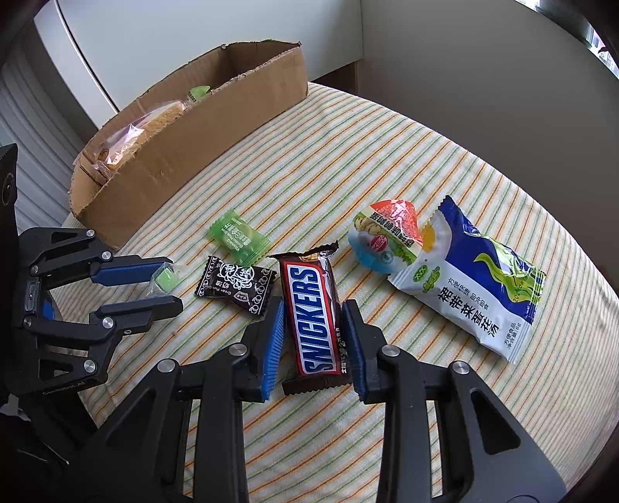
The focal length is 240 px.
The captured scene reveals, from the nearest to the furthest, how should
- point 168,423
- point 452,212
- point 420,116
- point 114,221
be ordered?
point 168,423
point 452,212
point 114,221
point 420,116

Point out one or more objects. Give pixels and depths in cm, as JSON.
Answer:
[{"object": "jelly cup", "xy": [385, 236], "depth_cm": 12.3}, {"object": "blue-and-white packet", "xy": [476, 279], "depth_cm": 10.6}, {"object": "green wrapped candy", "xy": [238, 236], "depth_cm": 15.2}, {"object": "black candy", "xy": [236, 288], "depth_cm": 13.3}]

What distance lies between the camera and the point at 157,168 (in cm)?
15.1

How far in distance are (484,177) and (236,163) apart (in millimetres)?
208

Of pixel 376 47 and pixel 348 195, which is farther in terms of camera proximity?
pixel 376 47

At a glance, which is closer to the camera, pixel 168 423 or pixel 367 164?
pixel 168 423

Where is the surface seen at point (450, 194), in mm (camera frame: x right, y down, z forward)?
(101, -36, 148)

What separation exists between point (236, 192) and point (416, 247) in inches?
5.20

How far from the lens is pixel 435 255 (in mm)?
118

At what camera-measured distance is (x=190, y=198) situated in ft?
0.588

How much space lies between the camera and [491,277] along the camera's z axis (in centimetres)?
10.4

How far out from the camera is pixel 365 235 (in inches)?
4.99

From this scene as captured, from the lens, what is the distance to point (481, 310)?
0.102 meters

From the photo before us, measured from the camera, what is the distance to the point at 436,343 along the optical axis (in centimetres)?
11.1

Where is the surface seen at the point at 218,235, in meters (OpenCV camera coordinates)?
(-0.063, -0.006, 0.155)

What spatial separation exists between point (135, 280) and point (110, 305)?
3.3cm

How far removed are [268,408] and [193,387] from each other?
64mm

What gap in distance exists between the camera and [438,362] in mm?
106
